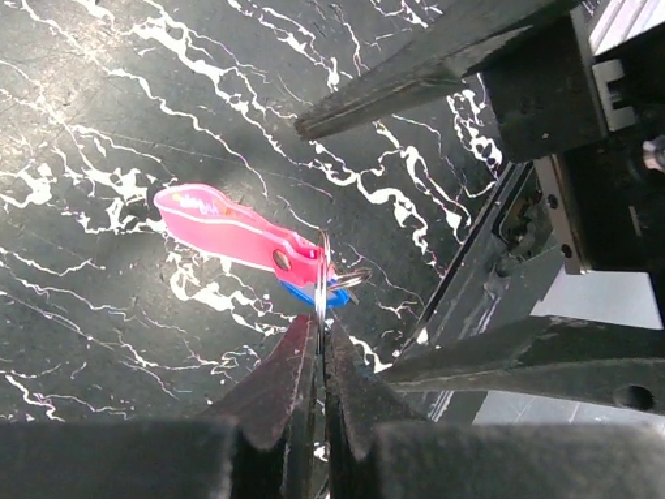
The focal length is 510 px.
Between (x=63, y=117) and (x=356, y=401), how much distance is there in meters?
0.306

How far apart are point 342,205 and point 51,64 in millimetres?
225

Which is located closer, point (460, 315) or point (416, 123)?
point (416, 123)

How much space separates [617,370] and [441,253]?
33.9 centimetres

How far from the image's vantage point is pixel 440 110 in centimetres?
45.9

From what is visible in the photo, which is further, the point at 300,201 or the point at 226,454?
the point at 300,201

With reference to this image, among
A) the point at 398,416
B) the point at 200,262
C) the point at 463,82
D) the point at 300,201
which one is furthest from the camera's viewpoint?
the point at 300,201

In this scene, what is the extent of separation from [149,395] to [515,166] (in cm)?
39.7

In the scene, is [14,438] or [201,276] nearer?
[14,438]

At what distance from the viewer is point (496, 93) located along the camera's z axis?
0.634 ft

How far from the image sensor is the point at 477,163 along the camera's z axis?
1.605 ft

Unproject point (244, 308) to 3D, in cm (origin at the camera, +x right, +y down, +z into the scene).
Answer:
(-6.7, 4.4, 38.7)

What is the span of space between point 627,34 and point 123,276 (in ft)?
1.945

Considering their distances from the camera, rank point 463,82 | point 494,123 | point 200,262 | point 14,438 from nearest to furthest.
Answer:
point 14,438 → point 463,82 → point 200,262 → point 494,123

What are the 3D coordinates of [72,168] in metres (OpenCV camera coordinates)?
(-0.163, -0.051, 0.318)

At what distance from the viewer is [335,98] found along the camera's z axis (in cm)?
16.4

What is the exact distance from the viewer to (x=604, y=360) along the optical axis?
5.72 inches

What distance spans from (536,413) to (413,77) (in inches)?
20.92

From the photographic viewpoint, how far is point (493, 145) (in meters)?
0.497

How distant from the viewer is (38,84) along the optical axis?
30.4cm

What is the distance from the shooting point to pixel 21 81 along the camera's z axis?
29.9 centimetres

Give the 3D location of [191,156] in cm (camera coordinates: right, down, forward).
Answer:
(-9.8, -6.4, 35.4)

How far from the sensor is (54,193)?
31.5 centimetres
